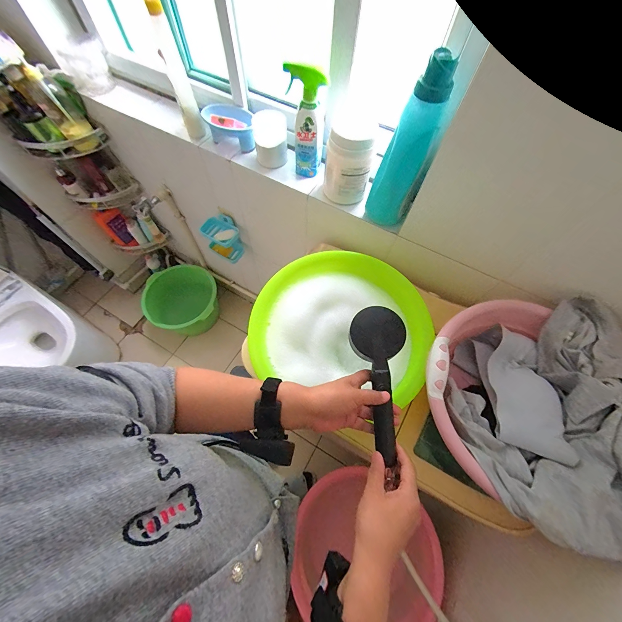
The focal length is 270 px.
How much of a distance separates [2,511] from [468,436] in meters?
0.550

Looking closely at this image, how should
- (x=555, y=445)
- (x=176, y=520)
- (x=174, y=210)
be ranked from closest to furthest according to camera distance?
(x=176, y=520) → (x=555, y=445) → (x=174, y=210)

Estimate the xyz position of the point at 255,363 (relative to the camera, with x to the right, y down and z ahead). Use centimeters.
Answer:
(-11.0, 10.5, 53.1)

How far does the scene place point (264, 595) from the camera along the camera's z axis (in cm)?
23.3

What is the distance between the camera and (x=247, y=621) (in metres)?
0.205

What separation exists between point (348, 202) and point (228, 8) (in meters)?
0.455

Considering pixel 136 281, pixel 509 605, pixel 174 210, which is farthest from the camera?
pixel 136 281

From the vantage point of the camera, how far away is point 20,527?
0.452 ft

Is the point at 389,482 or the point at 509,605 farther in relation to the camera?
the point at 509,605

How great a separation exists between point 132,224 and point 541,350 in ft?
5.042

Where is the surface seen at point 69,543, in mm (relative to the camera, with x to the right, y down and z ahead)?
(-134, 129, 149)

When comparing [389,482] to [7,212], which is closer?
[389,482]

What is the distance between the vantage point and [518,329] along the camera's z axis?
560 mm

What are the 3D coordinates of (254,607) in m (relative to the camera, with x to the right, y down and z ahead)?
(-0.046, 0.239, 0.216)

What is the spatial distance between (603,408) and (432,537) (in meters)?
0.533

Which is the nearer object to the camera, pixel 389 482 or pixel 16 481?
pixel 16 481

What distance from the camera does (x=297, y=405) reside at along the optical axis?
1.151ft

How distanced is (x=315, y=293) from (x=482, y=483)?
44.4 cm

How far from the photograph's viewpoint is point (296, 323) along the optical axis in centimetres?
58.4

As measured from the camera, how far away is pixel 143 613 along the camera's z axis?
160mm

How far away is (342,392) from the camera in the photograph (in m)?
0.361

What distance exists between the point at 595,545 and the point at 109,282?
1874 millimetres

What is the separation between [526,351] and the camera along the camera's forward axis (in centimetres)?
53.1
